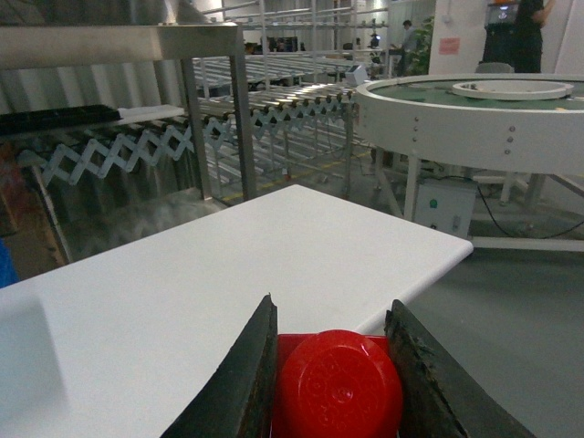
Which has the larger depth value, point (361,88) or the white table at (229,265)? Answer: Point (361,88)
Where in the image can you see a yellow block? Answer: Not in the image
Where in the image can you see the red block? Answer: (337,388)
